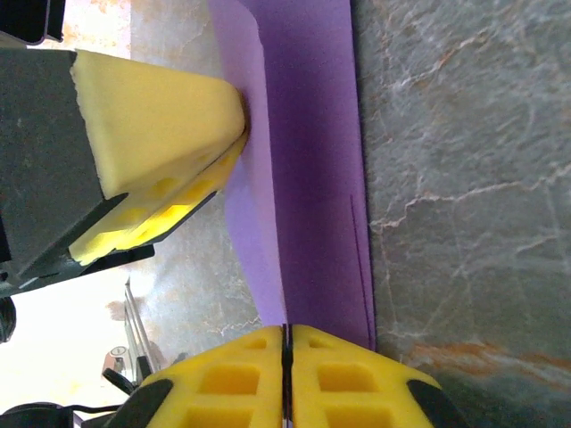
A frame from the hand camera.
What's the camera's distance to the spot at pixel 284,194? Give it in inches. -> approximately 3.8 in
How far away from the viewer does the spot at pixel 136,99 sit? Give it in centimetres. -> approximately 8.2 cm
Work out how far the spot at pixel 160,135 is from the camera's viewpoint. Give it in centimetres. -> approximately 8.3 cm
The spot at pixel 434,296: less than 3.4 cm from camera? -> nope
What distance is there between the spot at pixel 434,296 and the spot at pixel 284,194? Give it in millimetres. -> approximately 46 mm
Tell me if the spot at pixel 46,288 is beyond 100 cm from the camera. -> nope
